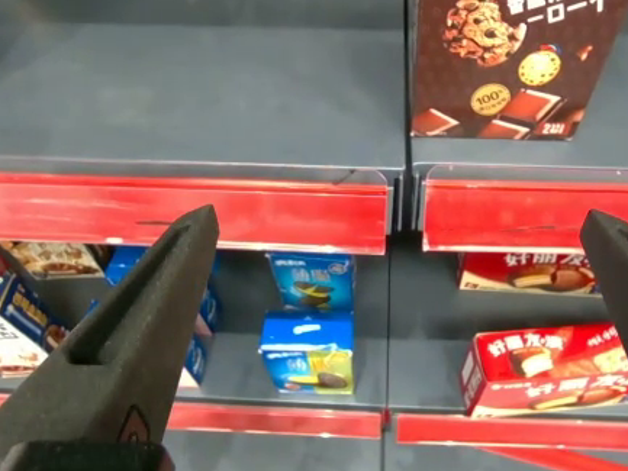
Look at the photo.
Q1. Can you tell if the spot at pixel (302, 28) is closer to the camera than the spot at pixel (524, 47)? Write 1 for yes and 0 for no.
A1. 0

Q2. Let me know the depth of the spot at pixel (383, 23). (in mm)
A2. around 345 millimetres

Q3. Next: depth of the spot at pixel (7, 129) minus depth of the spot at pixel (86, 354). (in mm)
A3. around 221 millimetres

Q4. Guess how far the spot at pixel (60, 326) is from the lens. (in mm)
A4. around 636 millimetres

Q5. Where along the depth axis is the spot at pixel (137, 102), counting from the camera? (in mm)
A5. around 311 millimetres

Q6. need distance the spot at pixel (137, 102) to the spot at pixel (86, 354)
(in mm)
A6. around 260 millimetres

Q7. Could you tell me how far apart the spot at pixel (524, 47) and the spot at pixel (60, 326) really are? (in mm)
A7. around 628 millimetres

